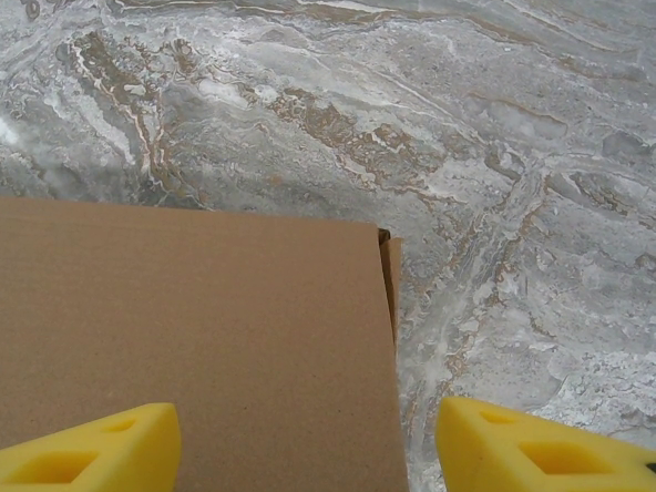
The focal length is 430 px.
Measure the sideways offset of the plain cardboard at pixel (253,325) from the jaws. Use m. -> left by 0.019
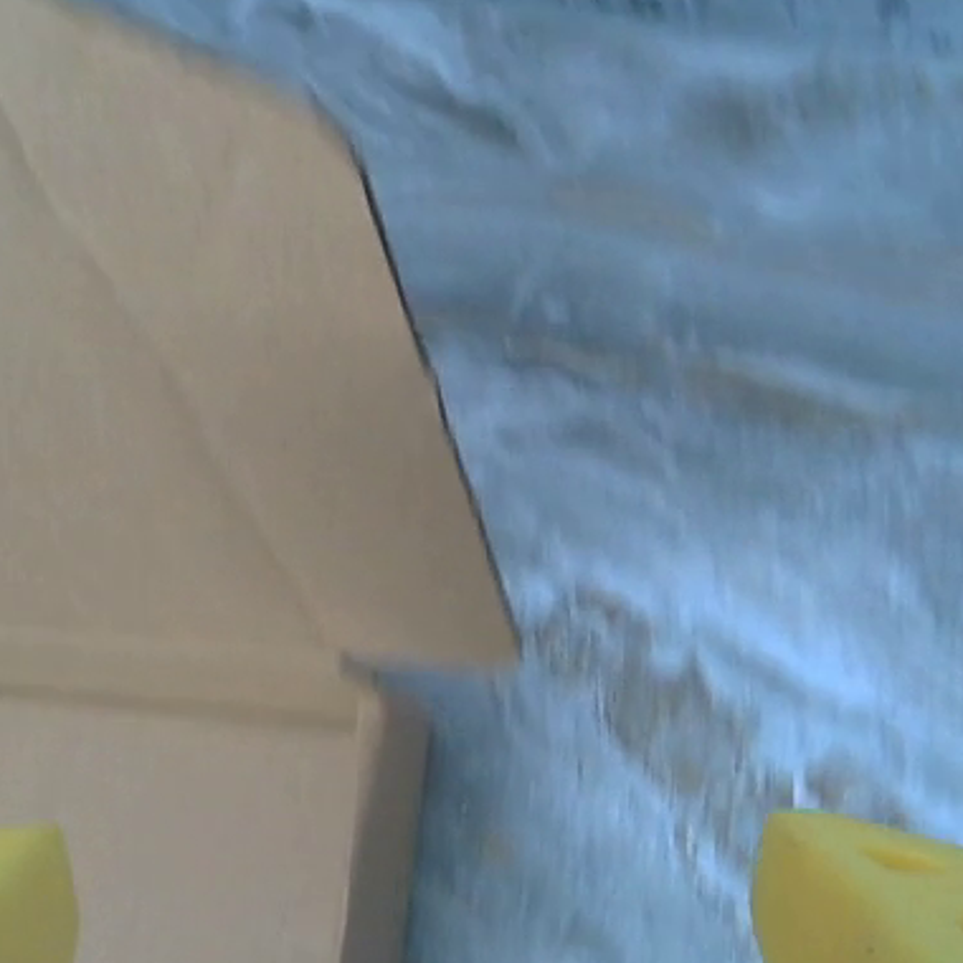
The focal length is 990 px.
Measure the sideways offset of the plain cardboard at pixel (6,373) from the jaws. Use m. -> left by 0.062
